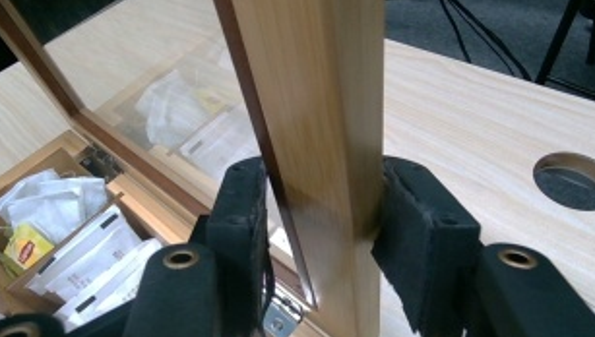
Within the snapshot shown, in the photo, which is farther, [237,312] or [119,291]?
[119,291]

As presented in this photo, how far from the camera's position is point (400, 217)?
85 mm

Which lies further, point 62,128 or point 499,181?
point 62,128

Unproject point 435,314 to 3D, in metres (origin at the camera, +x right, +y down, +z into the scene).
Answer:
(0.025, 0.027, 0.077)

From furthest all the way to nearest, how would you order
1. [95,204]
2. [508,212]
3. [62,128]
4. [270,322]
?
[62,128]
[508,212]
[95,204]
[270,322]

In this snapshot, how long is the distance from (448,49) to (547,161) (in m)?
1.207

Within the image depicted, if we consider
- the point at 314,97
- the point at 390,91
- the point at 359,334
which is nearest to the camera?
the point at 314,97

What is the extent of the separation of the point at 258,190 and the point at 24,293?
0.182 m

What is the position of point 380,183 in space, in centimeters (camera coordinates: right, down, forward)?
(1.7, 0.3, 8.7)

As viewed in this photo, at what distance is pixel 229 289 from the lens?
0.073 metres

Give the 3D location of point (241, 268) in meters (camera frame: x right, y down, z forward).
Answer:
(-0.010, 0.017, 0.073)

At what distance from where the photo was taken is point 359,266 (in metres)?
0.097

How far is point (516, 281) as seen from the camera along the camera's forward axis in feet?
0.209

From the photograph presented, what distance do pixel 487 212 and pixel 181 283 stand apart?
0.847ft

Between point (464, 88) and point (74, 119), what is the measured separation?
300 millimetres

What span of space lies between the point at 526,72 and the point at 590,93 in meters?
0.181

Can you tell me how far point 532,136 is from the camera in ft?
1.033

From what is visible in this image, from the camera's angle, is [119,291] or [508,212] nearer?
[119,291]

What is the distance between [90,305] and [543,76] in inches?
41.93

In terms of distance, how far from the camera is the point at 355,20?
0.201 feet

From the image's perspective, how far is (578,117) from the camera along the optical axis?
32.1 centimetres

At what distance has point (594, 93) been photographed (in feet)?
3.787

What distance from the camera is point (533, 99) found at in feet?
1.112
